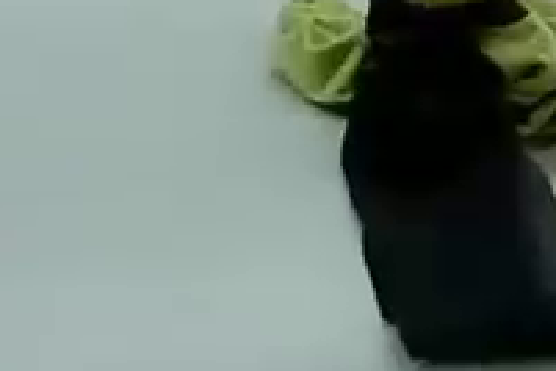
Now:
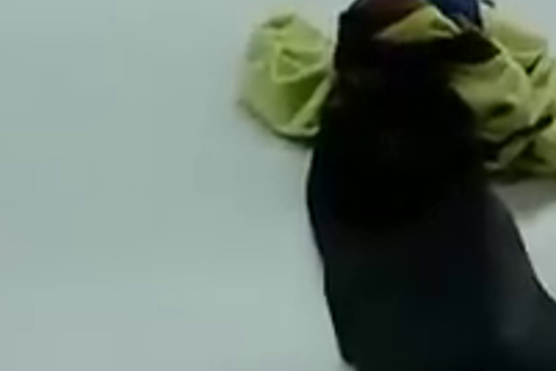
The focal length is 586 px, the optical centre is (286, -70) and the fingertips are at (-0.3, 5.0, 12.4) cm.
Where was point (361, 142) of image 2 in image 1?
[396, 104]
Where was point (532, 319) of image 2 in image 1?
out of view
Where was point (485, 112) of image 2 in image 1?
[516, 73]
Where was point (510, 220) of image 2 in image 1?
[545, 181]
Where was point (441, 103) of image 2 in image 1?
[473, 65]
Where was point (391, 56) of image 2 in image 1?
[423, 19]
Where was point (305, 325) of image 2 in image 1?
[343, 288]
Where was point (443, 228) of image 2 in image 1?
[478, 190]
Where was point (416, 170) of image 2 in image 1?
[451, 130]
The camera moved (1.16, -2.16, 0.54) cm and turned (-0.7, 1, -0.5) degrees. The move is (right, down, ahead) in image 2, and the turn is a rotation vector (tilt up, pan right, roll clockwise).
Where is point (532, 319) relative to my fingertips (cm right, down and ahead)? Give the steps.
Match in image 1: out of view, so can't triangulate
Depth ≈ 20.1 cm
Right of the camera ≈ 11.0 cm
Down from the camera ≈ 17.3 cm
From the fingertips = (right, down, depth) − fingertips = (11.0, 17.3, 20.1) − (-0.3, 5.0, 12.4) = (11.3, 12.3, 7.7) cm
Between the fingers? no
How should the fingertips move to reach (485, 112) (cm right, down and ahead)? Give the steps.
Match in image 1: (516, 73)
Lens distortion: large, but it mostly cancels out here
Corrected for the turn = (516, 73) rotated by (0.7, -1, 0.5) degrees = (502, 66)
Parallax in y = 66 − 112 = -46 px
Pixels from centre = 66 − (-70) = 136 px
Depth = (focal length × move down − pixels from centre × move ahead) / parallax = (586 × (-2.16) − 136 × 0.54) / (-46) = (-1265.76 − 73.44) / (-46) = -1339.2 / (-46) = 29.1 cm
Right of the camera ≈ 10.7 cm
Down from the camera ≈ 9.8 cm
From the fingertips = (right, down, depth) − fingertips = (10.7, 9.8, 29.1) − (-0.3, 5.0, 12.4) = (11.0, 4.8, 16.7) cm
Between the fingers? no
